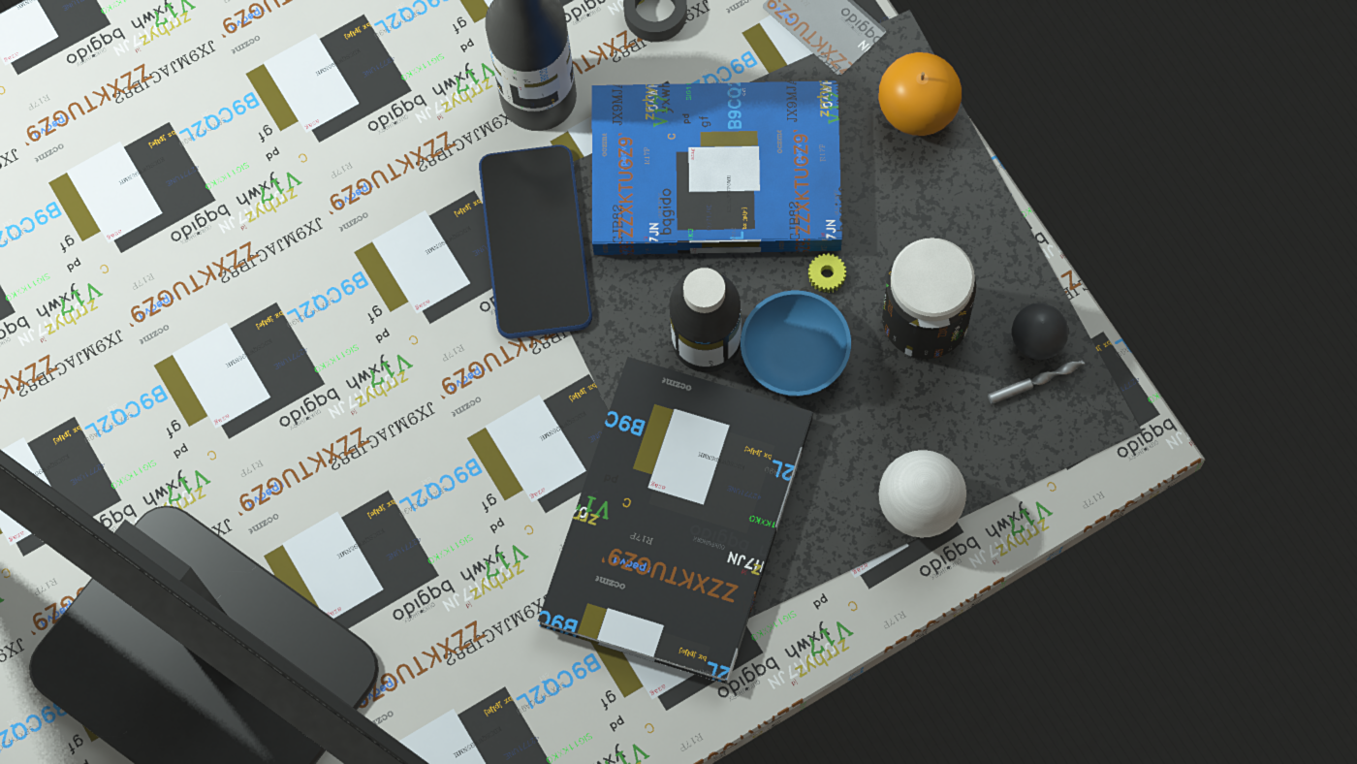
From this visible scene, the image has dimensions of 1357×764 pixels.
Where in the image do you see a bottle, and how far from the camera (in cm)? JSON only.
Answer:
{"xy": [706, 320], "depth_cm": 211.9}

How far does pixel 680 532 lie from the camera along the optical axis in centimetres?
215.5

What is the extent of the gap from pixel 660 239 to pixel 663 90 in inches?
4.83

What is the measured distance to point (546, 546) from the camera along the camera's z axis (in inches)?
85.58

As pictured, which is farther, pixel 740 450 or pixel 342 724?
pixel 740 450

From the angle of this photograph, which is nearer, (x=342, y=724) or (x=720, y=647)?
(x=342, y=724)

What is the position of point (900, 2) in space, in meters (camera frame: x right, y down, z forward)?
(0.244, -0.416, 3.202)

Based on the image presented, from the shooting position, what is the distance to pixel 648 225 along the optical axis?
2.220 m

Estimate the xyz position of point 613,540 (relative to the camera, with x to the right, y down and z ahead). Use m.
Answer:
(-0.048, 0.117, 2.155)

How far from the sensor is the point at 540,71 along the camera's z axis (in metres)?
2.167

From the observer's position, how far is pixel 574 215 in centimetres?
224.2

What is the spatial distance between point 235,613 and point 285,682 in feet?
1.518

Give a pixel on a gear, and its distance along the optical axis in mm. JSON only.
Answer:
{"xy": [825, 281], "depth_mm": 2221}

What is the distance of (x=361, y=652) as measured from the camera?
214.2 centimetres

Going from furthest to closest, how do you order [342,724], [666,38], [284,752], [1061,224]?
[1061,224], [666,38], [284,752], [342,724]

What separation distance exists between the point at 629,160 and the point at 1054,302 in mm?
341

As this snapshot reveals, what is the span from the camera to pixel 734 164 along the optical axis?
2233mm

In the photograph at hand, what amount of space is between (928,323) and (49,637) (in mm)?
686

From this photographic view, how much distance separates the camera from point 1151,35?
10.443ft
